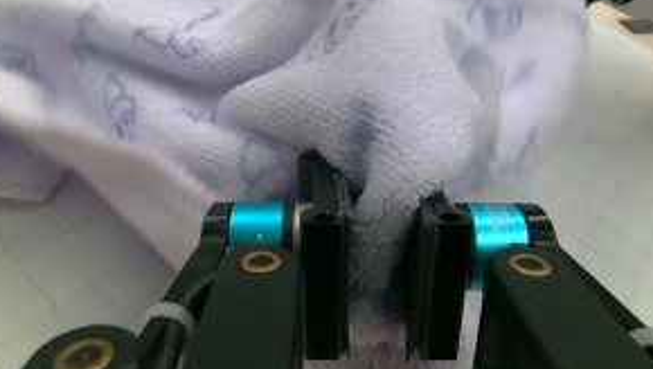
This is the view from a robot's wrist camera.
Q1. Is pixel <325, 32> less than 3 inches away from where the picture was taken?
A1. no

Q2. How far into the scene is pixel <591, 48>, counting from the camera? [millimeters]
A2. 363

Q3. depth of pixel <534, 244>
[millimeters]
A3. 82

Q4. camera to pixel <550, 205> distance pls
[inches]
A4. 9.3

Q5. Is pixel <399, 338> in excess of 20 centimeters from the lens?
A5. no

